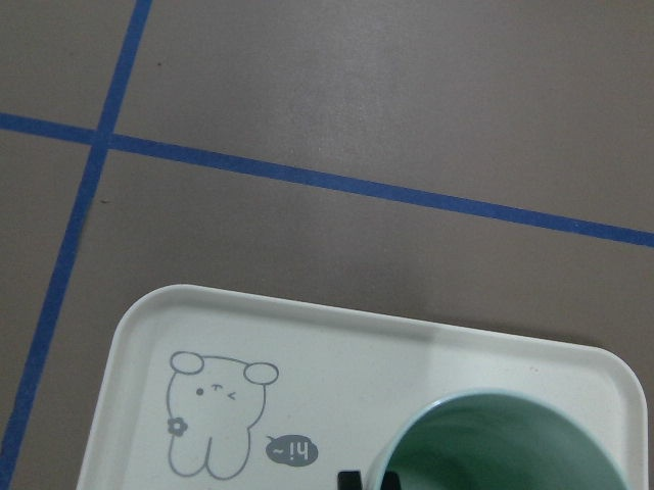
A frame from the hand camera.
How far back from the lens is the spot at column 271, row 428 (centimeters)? I'd estimate 26.2 cm.
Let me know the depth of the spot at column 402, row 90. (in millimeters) 319 mm.
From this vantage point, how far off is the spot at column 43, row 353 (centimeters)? Depth: 25.9 cm.
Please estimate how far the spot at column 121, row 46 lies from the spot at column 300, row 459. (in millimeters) 276 mm or so.
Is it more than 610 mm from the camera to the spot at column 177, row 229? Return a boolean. false
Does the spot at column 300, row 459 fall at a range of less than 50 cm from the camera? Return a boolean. true
